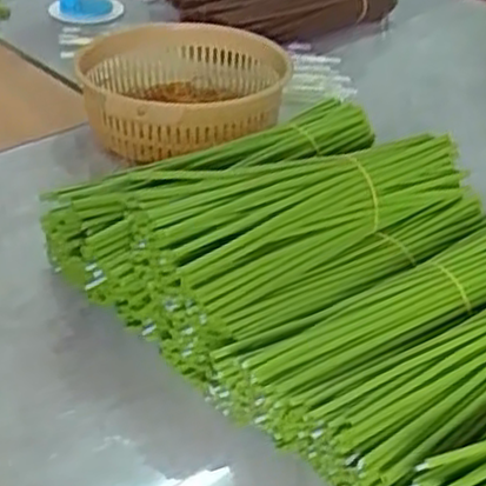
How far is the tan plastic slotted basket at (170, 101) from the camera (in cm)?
88.7
